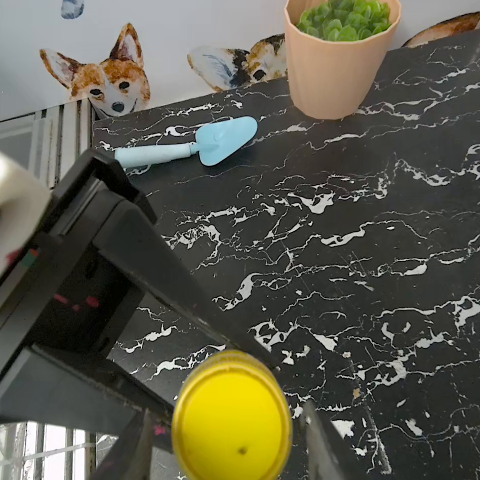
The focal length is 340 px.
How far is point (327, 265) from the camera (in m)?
0.384
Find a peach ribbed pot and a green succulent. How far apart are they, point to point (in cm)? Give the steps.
Peach ribbed pot: pixel (341, 85), depth ≈ 42.3 cm
Green succulent: pixel (343, 17), depth ≈ 39.5 cm
Offset across the image ≈ 6.3 cm
Depth offset = 42.3 - 39.5 = 2.8 cm
Total distance = sqrt(offset across the image^2 + depth offset^2) = sqrt(6.3^2 + 2.8^2) = 6.9 cm
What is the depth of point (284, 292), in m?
0.376
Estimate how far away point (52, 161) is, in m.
0.506
